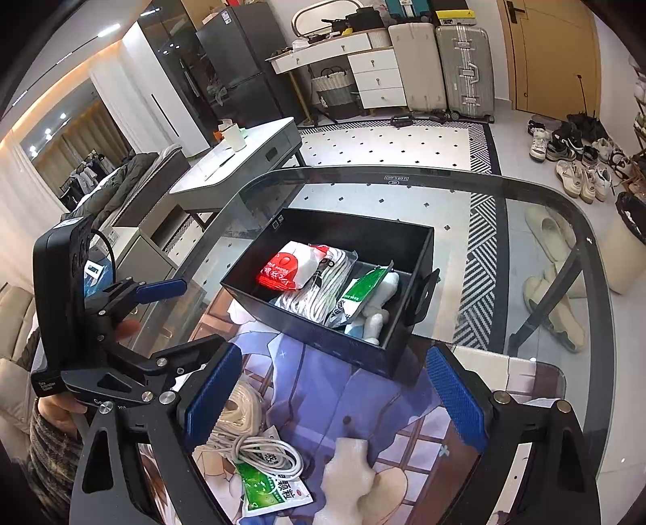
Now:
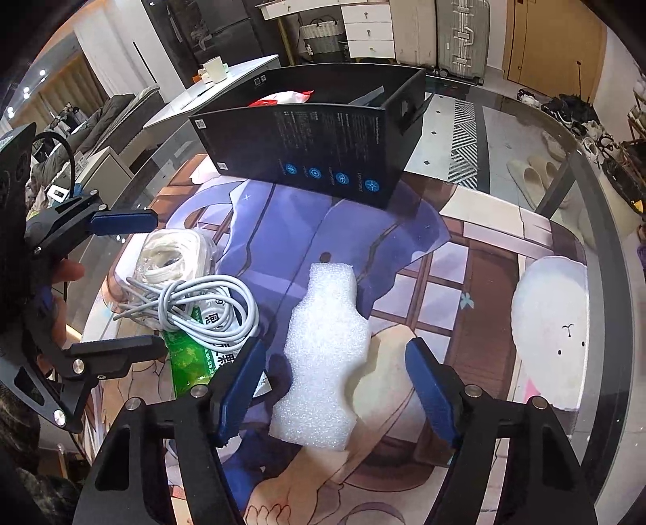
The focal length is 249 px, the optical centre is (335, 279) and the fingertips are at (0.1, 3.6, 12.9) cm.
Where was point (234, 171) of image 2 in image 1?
[268, 322]
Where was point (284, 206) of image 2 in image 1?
[314, 370]
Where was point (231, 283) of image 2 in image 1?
[283, 446]
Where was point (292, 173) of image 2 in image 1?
[319, 347]
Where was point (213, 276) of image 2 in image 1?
[268, 433]
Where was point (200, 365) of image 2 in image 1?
[265, 487]
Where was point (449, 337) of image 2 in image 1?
[427, 474]
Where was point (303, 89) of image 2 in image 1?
[320, 242]
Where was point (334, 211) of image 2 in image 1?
[353, 380]
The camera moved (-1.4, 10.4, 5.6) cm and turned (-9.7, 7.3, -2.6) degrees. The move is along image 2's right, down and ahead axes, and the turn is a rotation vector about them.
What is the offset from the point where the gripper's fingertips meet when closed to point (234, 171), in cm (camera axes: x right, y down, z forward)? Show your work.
In image 1: (268, 322)
Lens distortion: too large to triangulate
Depth by eye ~ 20.5 cm
Right of the camera ~ -9.5 cm
Down from the camera ~ -10.3 cm
Offset = (right, down, depth) - fingertips = (-9.5, -10.3, 20.5) - (0.1, 3.6, 12.9) = (-9.6, -13.9, 7.6) cm
Would the fingertips close on that exact spot? no
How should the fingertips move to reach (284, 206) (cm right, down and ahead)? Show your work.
In image 1: (314, 370)
Lens distortion: too large to triangulate
Depth by eye ~ 18.3 cm
Right of the camera ~ -3.9 cm
Down from the camera ~ -5.6 cm
Offset = (right, down, depth) - fingertips = (-3.9, -5.6, 18.3) - (0.1, 3.6, 12.9) = (-4.0, -9.2, 5.4) cm
Would the fingertips close on that exact spot? no
